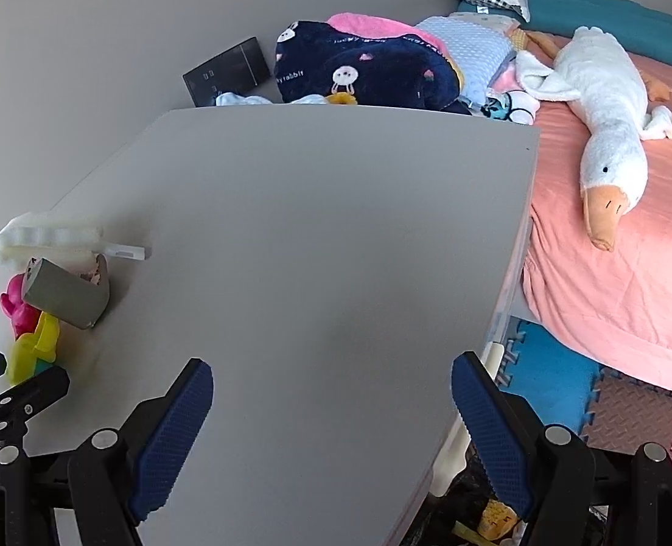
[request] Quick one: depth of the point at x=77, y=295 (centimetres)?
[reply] approximately 18.8 centimetres
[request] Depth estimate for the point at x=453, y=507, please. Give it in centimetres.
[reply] approximately 59.4 centimetres
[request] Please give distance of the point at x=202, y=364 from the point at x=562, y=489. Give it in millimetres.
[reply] approximately 102 millimetres
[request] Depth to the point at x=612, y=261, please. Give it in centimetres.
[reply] approximately 55.4 centimetres
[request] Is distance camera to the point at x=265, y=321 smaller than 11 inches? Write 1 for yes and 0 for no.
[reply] 1
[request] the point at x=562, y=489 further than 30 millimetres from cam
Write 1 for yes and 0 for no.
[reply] 1
